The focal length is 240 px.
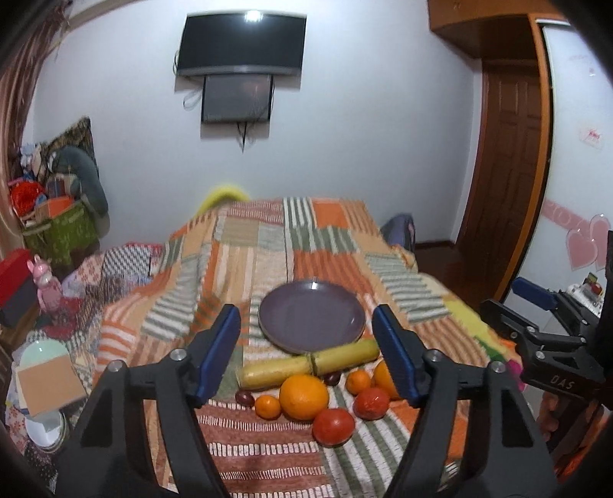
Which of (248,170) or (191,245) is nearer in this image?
(191,245)

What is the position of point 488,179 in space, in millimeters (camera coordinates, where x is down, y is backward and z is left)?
(-618, -1602, -1642)

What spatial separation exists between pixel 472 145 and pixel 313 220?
6.674 feet

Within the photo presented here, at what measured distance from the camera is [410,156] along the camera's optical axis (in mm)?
1614

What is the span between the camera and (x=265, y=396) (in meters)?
0.25

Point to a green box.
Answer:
(61,230)

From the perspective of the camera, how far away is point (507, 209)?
1.45m

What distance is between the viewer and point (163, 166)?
1.17 meters

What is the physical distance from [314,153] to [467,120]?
5.164 ft

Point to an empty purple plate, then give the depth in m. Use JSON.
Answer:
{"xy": [311, 321], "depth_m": 0.415}

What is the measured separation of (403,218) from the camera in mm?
1587

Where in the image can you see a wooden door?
(509, 153)

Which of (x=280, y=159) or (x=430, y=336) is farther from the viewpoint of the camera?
(x=280, y=159)

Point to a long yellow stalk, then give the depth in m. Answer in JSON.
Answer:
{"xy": [310, 363], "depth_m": 0.302}

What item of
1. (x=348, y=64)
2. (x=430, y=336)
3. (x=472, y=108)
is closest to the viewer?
(x=430, y=336)

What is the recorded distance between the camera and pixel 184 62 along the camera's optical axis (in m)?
0.87

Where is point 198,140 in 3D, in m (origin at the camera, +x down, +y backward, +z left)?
(-0.625, -1.177, 0.640)

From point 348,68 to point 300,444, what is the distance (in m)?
1.73

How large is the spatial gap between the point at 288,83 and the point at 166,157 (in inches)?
33.69

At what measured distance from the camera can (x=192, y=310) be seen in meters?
0.37

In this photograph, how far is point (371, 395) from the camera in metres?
0.24
